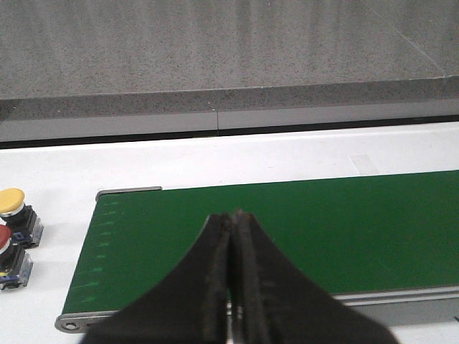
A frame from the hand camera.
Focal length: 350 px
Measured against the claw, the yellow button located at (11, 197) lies left.
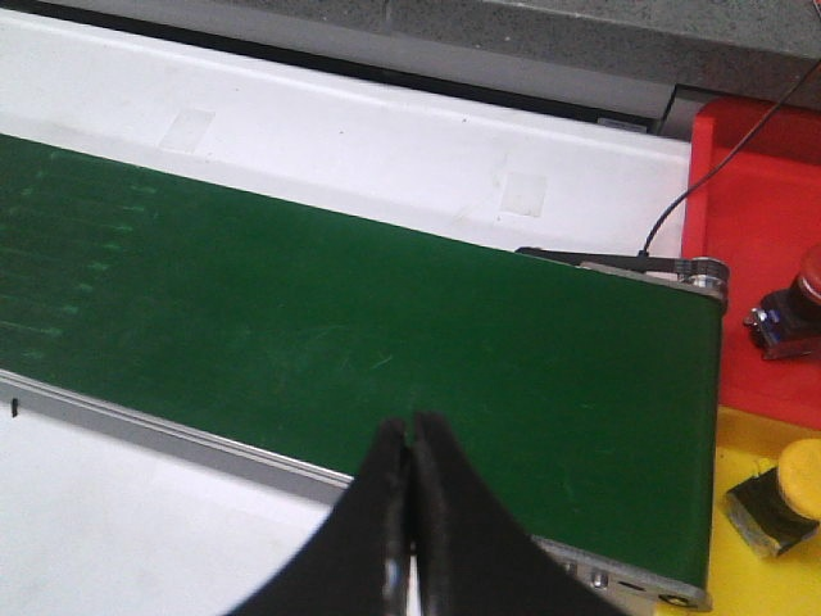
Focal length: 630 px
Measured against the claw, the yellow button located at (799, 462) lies right.
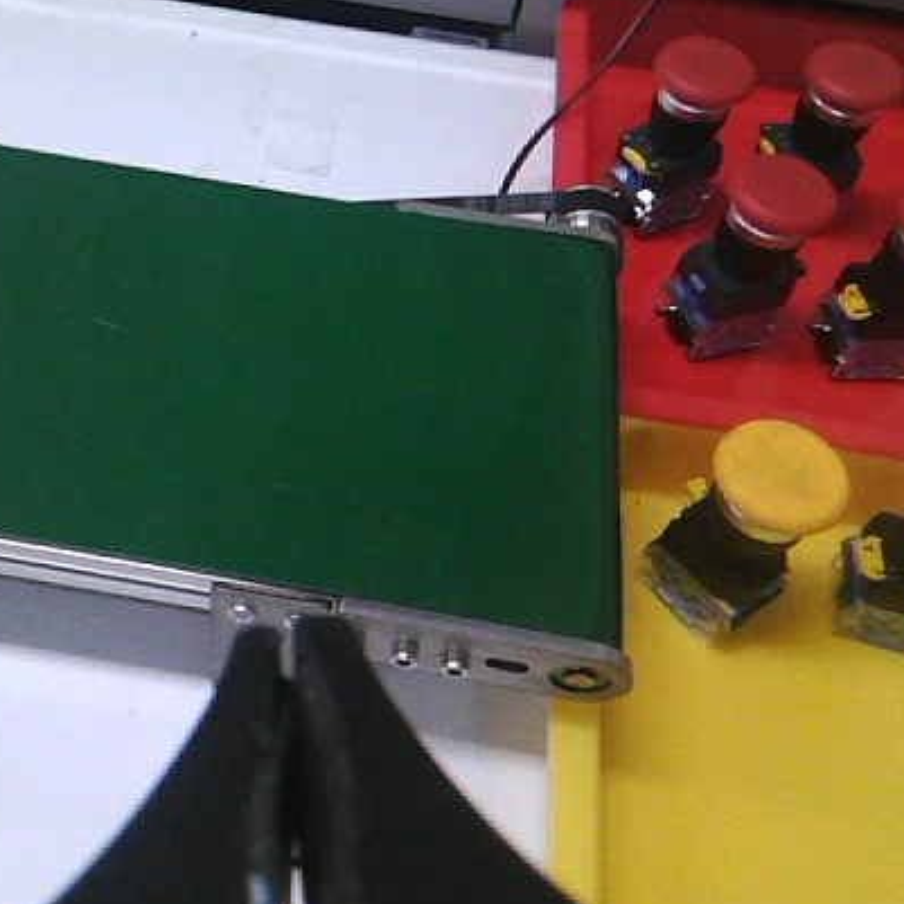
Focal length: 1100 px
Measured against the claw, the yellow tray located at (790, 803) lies right.
